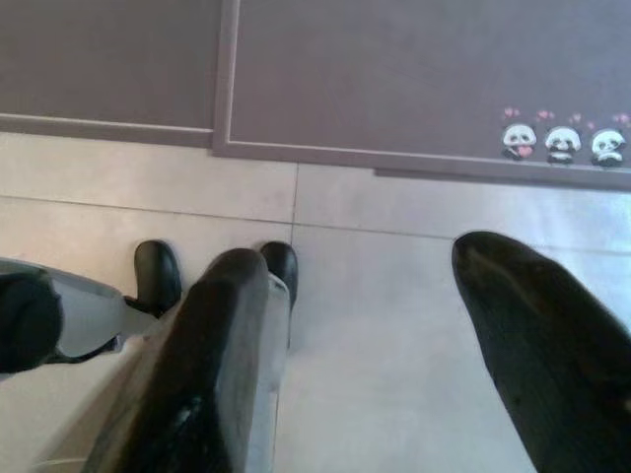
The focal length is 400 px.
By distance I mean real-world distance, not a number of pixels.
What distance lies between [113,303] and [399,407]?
462mm

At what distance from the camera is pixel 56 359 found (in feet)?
1.240

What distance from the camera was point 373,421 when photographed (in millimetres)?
651

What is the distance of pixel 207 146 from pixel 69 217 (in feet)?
0.868

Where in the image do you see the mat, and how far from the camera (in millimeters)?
(414,80), 595 millimeters

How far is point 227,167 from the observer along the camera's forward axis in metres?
0.640

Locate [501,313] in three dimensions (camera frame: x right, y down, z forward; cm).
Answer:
(3.7, 1.6, 7.9)

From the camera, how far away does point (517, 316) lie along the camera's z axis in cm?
7.4

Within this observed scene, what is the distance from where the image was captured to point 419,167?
0.619 metres

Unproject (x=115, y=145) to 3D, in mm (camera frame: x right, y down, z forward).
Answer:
(-325, -141, 648)

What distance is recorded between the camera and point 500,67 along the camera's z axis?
586mm

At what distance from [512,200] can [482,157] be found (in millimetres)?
84

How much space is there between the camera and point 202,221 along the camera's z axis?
650 mm

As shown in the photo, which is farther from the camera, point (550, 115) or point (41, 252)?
point (41, 252)

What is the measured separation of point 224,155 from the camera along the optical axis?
0.638 meters

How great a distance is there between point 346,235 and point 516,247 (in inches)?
21.81
